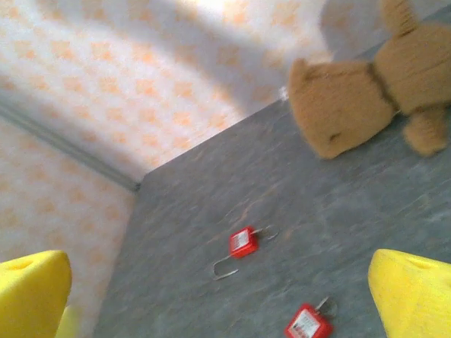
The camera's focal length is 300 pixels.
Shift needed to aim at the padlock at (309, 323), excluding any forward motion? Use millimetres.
Just 109 millimetres to the right and 266 millimetres down.
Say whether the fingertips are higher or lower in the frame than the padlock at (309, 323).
In the frame, the fingertips appear higher than the padlock at (309, 323).
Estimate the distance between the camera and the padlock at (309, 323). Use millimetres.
I'd estimate 354 millimetres.
